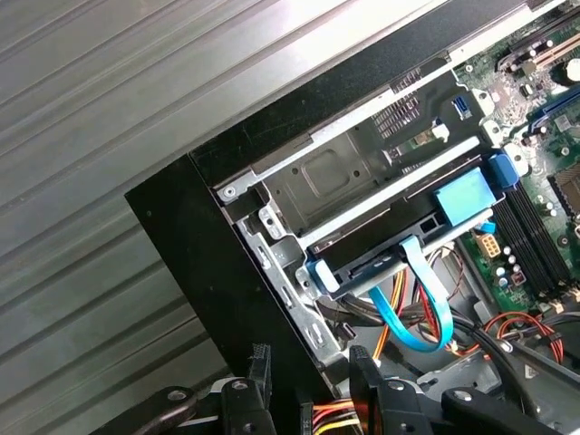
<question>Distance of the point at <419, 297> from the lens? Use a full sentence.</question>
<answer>Relative to the camera, the point at <419, 297> sits at a depth of 30.6 cm.</answer>
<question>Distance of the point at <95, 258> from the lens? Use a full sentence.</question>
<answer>Relative to the camera, the point at <95, 258> sits at a depth of 33.8 cm.</answer>
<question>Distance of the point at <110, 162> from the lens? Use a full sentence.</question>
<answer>Relative to the camera, the point at <110, 162> sits at a depth of 33.6 cm.</answer>
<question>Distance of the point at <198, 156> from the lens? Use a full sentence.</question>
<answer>Relative to the camera, the point at <198, 156> sits at a depth of 16.1 cm.</answer>
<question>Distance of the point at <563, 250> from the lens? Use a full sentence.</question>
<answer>Relative to the camera, the point at <563, 250> sits at a depth of 32.7 cm.</answer>
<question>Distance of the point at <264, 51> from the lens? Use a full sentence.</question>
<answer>Relative to the camera, the point at <264, 51> sits at a depth of 33.5 cm.</answer>
